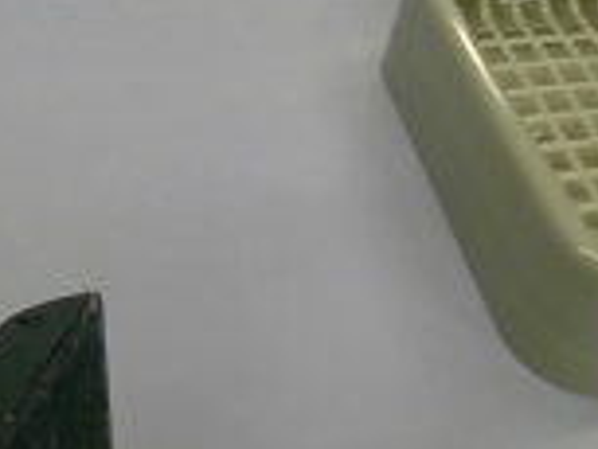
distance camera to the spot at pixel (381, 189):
8.2 inches.
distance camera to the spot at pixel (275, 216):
7.8 inches.
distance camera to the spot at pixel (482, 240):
7.3 inches.
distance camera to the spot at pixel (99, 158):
8.2 inches.
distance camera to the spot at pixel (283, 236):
7.7 inches.
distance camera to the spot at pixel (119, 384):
6.5 inches.
